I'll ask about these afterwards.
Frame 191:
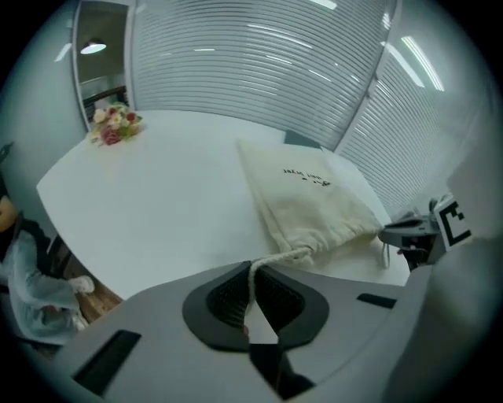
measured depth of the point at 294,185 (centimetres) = 20.2
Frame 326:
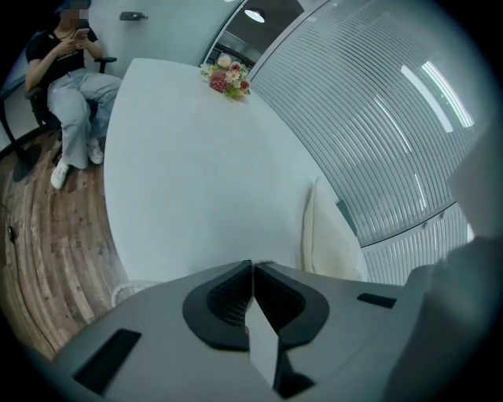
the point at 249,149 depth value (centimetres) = 20.6
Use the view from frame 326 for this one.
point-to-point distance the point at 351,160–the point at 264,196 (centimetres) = 46.9
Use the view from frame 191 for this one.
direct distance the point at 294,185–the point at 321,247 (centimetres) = 11.1
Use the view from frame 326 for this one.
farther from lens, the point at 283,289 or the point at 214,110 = point at 214,110
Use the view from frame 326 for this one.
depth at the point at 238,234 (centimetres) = 12.1
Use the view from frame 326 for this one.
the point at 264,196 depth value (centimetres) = 17.2
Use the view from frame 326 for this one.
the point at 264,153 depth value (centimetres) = 22.9
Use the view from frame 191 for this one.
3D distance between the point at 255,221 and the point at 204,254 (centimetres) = 7.5
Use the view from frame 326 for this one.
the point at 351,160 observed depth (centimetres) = 38.1
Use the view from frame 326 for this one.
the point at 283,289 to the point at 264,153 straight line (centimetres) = 22.6
